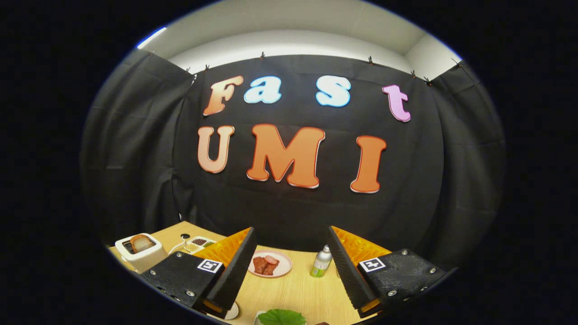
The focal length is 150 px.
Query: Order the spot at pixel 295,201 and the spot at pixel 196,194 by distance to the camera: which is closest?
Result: the spot at pixel 295,201
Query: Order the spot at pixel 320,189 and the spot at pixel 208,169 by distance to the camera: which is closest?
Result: the spot at pixel 320,189
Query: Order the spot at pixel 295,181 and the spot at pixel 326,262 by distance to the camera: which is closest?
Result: the spot at pixel 326,262
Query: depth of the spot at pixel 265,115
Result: roughly 75.5 centimeters
